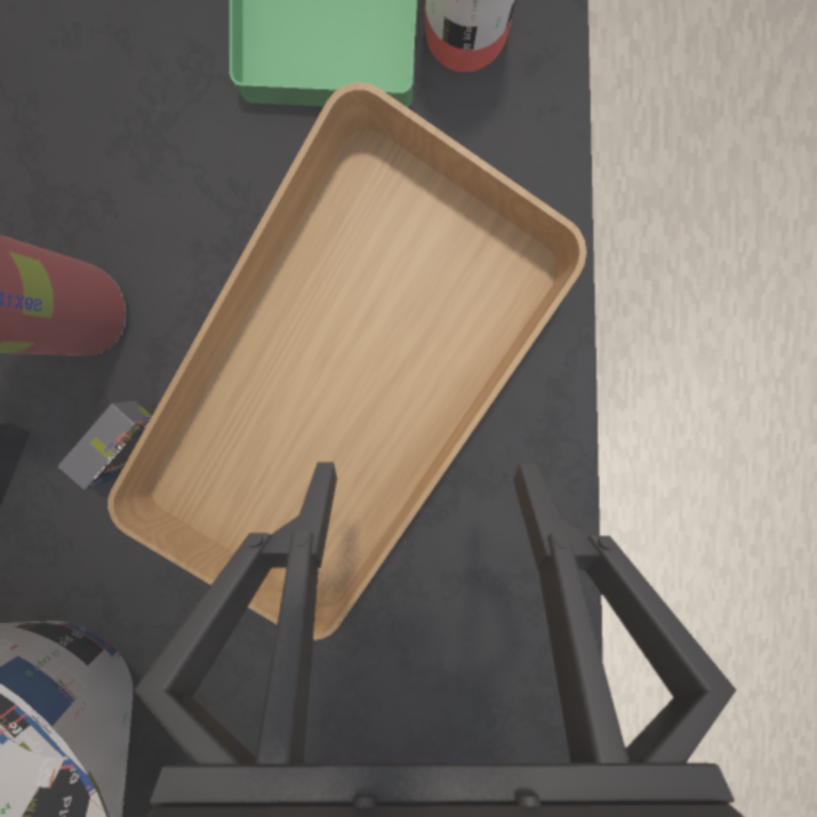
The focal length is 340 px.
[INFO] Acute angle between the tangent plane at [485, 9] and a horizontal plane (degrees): 90
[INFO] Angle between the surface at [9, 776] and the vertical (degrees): 37
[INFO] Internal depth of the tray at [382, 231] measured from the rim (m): 0.032
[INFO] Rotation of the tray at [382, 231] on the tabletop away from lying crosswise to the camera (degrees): 57
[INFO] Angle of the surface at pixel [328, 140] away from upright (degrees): 0
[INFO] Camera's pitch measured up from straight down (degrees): 7
